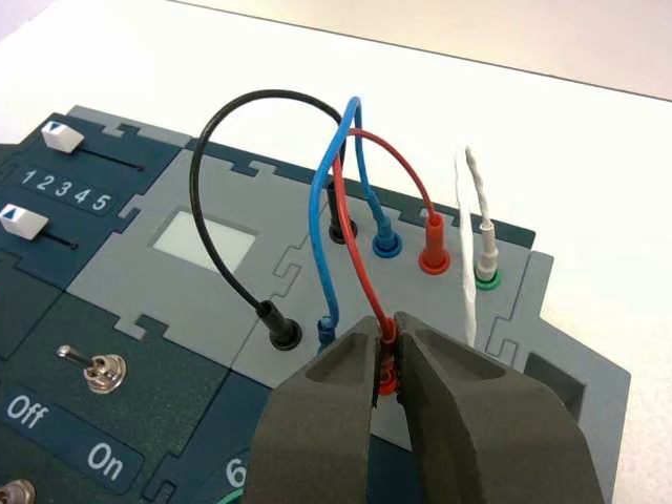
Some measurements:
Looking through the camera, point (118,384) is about 20cm away.
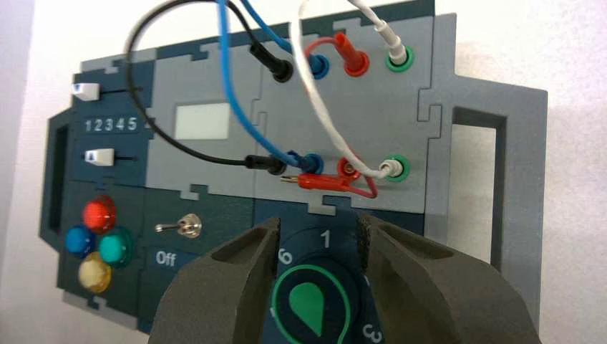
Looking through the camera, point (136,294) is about 23cm away.
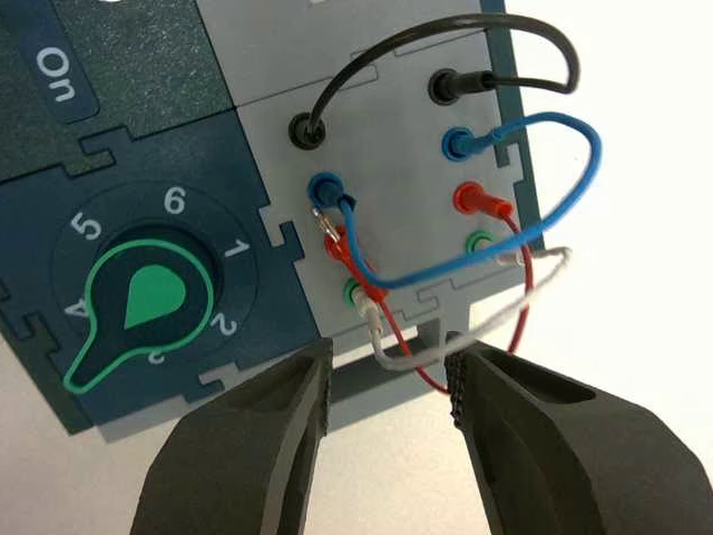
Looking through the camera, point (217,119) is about 17cm away.
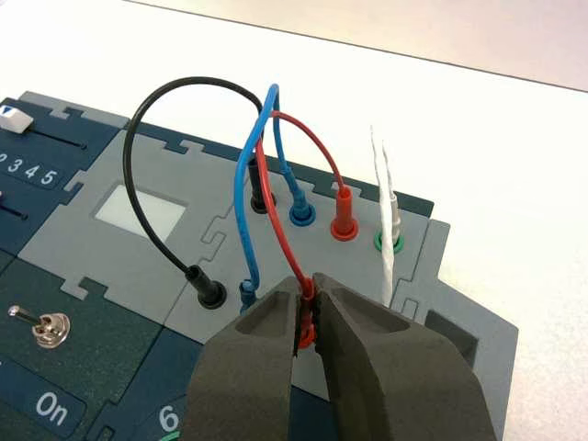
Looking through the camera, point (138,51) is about 41cm away.
